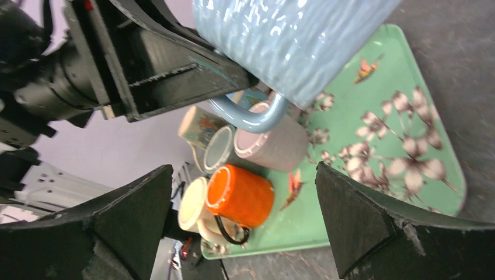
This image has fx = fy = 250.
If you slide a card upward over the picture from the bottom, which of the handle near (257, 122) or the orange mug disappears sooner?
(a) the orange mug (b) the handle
a
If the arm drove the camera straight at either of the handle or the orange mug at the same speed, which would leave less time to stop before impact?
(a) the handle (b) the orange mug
a
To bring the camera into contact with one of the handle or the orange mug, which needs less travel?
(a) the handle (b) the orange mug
a
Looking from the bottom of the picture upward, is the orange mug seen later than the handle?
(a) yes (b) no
b
